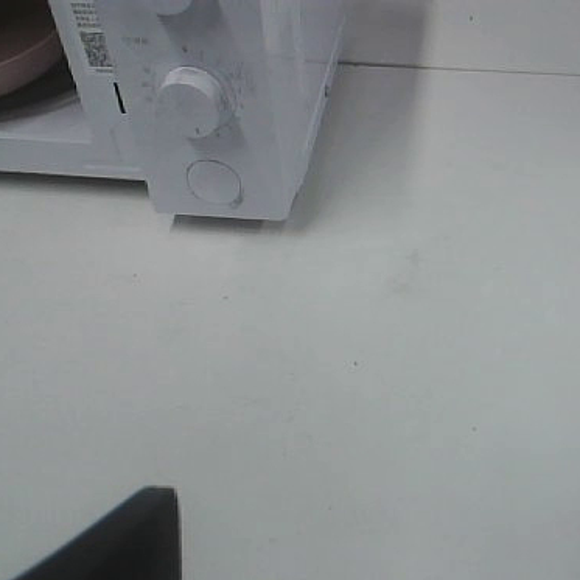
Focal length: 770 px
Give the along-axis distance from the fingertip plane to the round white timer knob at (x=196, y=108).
Close to 36.9 cm.
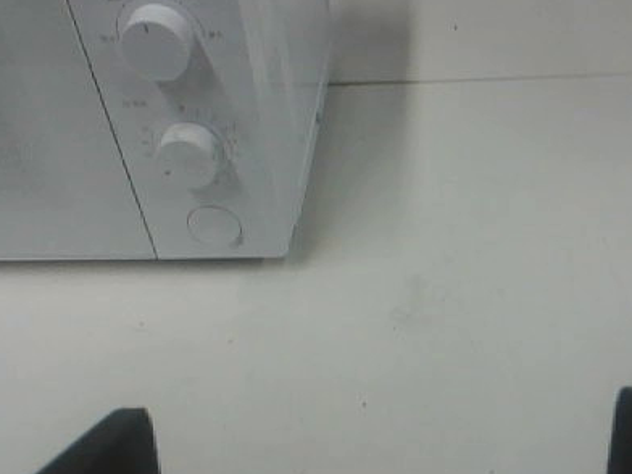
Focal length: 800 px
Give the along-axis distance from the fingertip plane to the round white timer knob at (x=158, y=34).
Close to 33.6 cm.
